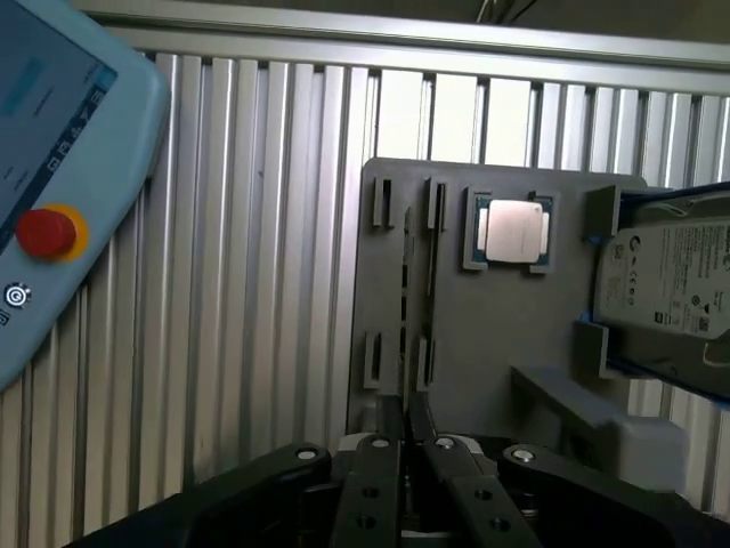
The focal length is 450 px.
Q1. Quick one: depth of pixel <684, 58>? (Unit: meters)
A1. 0.325

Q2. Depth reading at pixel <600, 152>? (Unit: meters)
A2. 0.328

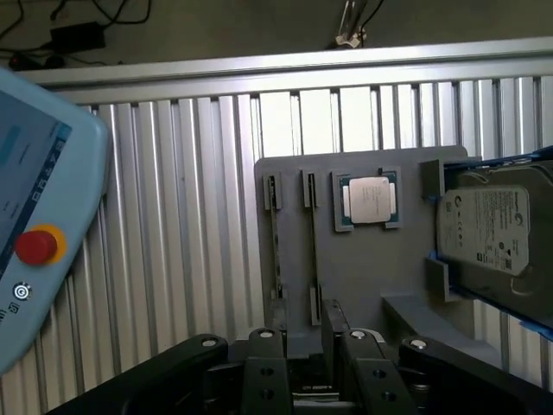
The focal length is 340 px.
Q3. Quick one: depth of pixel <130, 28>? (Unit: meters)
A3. 1.149

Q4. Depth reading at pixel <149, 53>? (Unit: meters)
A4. 1.151

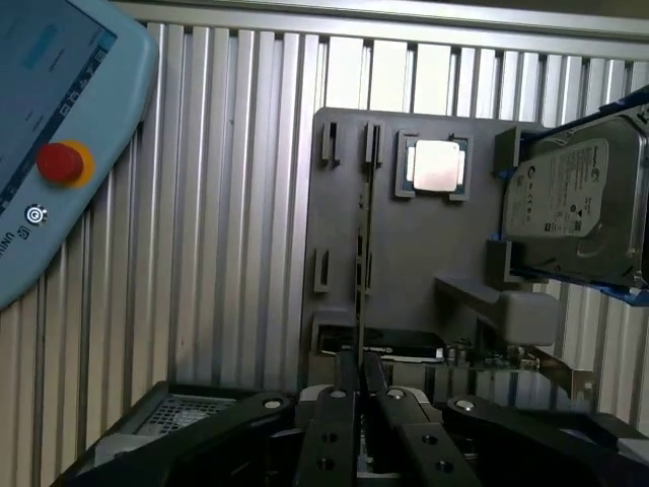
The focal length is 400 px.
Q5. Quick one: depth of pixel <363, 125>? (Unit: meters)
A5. 0.350

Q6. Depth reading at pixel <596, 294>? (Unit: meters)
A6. 0.371

